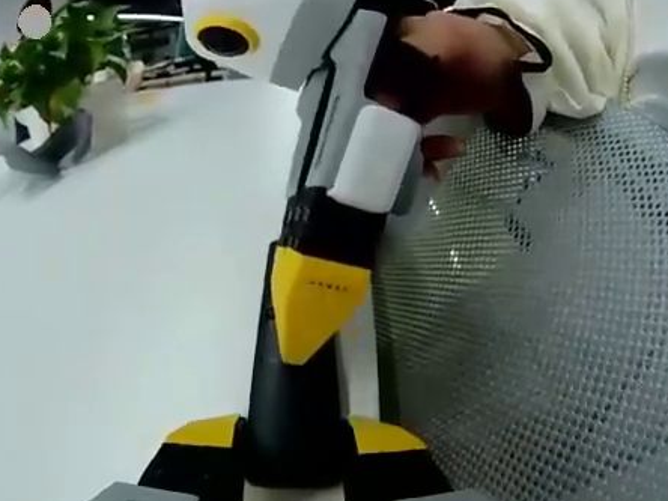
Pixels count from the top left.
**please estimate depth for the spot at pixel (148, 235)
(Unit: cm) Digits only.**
22.5

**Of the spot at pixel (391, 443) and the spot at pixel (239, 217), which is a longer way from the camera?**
spot at pixel (239, 217)

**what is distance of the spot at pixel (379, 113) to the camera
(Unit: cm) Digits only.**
8.7

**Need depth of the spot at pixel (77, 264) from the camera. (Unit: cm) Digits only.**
19.0

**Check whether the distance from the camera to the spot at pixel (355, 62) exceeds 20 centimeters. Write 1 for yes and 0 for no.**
0

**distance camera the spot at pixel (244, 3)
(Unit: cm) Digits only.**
8.6

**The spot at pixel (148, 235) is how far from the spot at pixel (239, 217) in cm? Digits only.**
7.9

